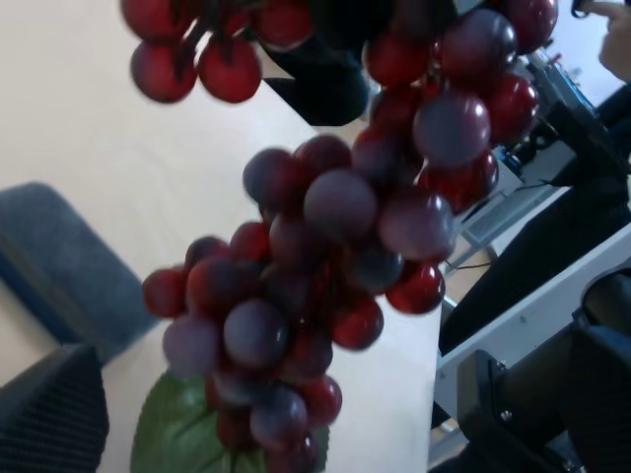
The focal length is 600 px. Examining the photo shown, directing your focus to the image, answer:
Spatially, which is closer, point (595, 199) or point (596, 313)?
point (596, 313)

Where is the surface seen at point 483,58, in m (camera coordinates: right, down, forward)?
(0.042, -0.046, 0.154)

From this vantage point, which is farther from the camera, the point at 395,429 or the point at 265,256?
the point at 395,429

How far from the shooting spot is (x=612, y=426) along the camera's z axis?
0.104 metres

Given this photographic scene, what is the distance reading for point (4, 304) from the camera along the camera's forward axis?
1.020 feet

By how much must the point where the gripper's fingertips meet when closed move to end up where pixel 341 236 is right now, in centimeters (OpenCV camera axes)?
(0.3, -2.8, 5.2)

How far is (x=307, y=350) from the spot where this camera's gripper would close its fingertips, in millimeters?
76

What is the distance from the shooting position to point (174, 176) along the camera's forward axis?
0.495 metres

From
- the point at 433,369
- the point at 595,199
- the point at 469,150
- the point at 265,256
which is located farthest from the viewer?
the point at 595,199

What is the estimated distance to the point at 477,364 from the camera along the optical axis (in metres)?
0.546

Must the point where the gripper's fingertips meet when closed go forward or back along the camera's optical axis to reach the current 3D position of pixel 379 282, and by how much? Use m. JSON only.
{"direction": "forward", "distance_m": 0.058}

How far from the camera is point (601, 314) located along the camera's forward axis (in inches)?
18.92

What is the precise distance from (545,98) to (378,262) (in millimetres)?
955

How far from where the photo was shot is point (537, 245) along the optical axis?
109.7cm

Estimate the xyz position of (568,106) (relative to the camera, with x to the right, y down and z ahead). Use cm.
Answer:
(41.2, -21.7, 100.2)

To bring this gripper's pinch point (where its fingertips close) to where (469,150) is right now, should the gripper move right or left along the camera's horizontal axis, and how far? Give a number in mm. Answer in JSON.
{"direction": "right", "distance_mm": 36}

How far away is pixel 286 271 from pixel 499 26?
0.094 meters

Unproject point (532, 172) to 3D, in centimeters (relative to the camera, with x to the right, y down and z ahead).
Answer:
(40.8, -12.4, 115.3)

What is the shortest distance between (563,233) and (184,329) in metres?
0.980

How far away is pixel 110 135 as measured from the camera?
0.471 metres

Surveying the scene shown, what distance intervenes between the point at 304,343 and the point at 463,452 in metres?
0.392

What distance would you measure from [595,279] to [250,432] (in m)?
0.383

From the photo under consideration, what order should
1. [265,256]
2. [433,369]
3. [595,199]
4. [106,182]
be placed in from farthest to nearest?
1. [595,199]
2. [433,369]
3. [106,182]
4. [265,256]

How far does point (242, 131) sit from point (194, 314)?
0.455m

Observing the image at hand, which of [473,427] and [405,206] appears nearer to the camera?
[405,206]

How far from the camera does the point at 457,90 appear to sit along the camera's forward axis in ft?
0.526

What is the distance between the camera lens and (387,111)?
177 millimetres
